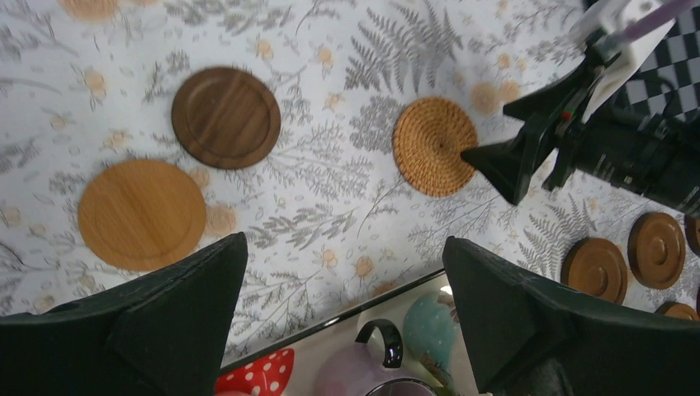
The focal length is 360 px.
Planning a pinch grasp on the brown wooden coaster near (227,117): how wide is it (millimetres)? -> Approximately 89mm
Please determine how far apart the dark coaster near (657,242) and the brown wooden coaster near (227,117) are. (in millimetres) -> Approximately 595mm
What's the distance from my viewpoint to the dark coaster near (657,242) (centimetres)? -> Approximately 50.3cm
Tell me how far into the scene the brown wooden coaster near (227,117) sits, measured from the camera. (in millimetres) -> Approximately 305mm
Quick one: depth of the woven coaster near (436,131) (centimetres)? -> Approximately 38.2cm
